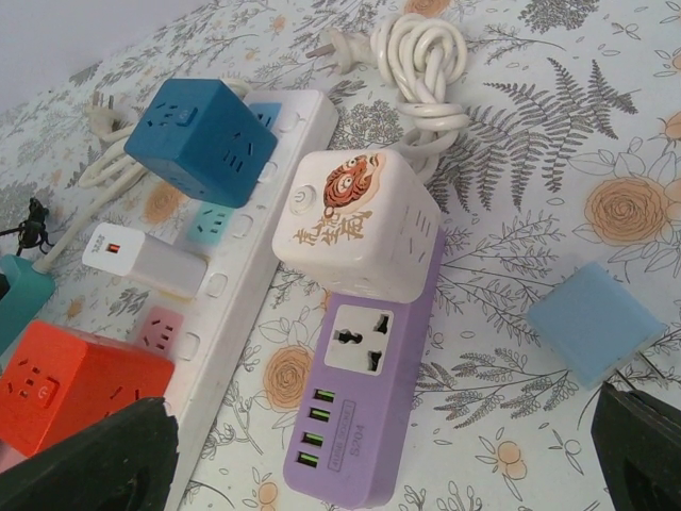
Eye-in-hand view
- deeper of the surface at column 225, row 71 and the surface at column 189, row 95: the surface at column 225, row 71
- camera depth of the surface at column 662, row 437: 72 millimeters
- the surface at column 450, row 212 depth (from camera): 276 millimeters
